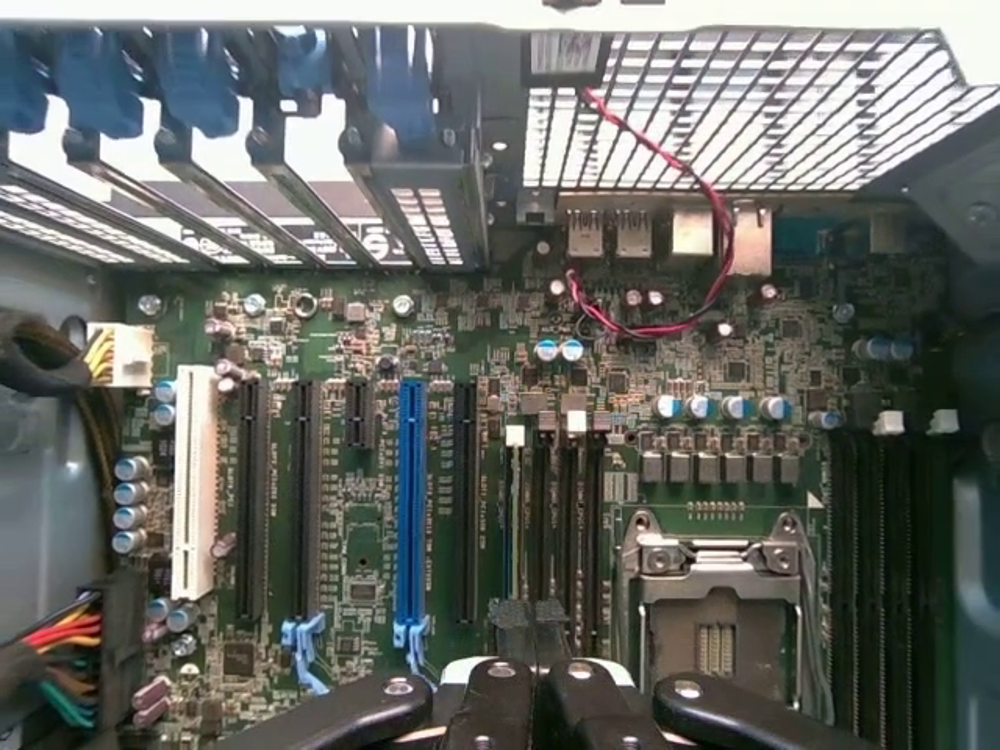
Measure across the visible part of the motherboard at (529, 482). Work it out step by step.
Actual size: about 27.3 cm
Opposite edges: (122, 504), (830, 467)
Size in pixels = sqrt((830 - 122)^2 + (504 - 467)^2) = 709 px
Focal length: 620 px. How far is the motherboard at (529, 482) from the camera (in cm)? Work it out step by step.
Depth = focal length * actual size / size in pixels = 620 * 27.3 / 709 = 23.9 cm
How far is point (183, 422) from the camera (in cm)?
22.7
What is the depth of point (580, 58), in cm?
10.4
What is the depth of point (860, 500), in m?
0.24
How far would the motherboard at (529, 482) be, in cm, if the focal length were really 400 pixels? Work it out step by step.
Depth = focal length * actual size / size in pixels = 400 * 27.3 / 709 = 15.4 cm
